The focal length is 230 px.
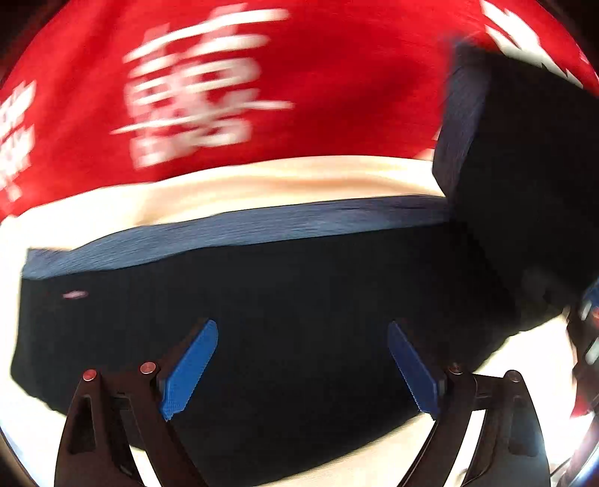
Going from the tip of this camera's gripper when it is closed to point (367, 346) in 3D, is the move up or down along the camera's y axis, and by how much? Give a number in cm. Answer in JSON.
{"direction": "down", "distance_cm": 3.5}

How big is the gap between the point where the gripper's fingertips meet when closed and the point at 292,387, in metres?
0.06

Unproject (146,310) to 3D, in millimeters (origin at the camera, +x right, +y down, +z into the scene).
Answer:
(-132, 47, 162)

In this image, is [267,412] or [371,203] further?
[371,203]

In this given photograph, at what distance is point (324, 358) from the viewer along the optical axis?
0.16 m

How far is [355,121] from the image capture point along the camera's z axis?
17.9 centimetres

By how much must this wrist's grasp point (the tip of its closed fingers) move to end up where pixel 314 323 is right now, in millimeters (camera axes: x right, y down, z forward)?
(11, 16, 36)

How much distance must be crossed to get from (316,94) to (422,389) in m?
0.20

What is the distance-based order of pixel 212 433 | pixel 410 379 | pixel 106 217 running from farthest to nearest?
pixel 106 217
pixel 212 433
pixel 410 379

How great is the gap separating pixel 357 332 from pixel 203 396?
12.9 cm

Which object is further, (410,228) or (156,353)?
(410,228)

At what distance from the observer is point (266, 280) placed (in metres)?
0.18

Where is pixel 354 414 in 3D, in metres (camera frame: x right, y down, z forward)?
(0.041, 0.122, 0.142)

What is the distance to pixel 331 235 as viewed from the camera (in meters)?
0.19

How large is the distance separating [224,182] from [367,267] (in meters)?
0.15

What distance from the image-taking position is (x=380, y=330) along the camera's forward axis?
0.17 meters

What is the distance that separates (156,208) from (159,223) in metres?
0.01

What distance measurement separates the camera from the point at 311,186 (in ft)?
0.68

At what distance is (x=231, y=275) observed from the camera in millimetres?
177

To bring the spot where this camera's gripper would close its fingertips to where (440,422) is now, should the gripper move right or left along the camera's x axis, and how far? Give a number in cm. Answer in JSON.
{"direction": "right", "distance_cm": 4.2}

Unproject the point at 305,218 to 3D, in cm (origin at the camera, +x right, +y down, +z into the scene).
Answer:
(0.4, -3.1, 19.6)

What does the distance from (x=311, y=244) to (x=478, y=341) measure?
0.19 m

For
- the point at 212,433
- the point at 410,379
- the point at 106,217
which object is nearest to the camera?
the point at 410,379

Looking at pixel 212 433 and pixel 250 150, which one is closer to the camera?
pixel 212 433

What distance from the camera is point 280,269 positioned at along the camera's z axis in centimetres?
18.1

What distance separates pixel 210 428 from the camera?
0.426 feet
